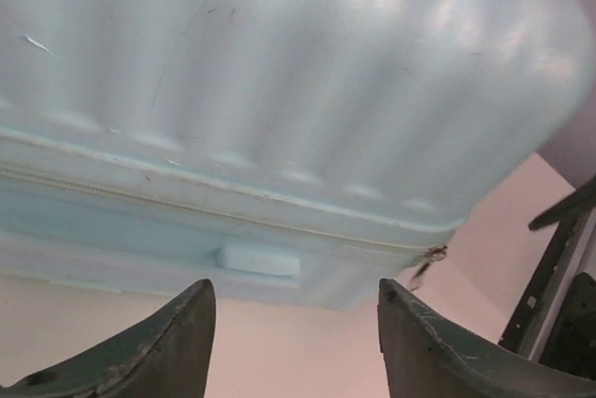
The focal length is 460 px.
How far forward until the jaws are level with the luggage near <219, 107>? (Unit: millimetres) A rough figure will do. about 61 mm
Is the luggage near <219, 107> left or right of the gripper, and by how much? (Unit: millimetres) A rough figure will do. left: 28 mm
